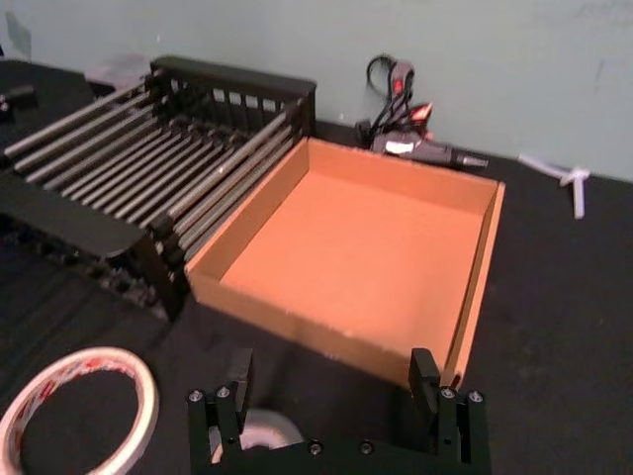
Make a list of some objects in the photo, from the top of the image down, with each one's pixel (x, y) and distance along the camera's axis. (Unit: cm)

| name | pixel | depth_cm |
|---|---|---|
| black cable | [388, 61] | 42.3 |
| black cable | [376, 127] | 41.4 |
| white plastic part | [576, 176] | 38.1 |
| black metal dish rack | [121, 191] | 40.1 |
| cardboard box | [363, 259] | 33.5 |
| roll of tape | [16, 428] | 23.8 |
| roll of tape | [269, 429] | 22.8 |

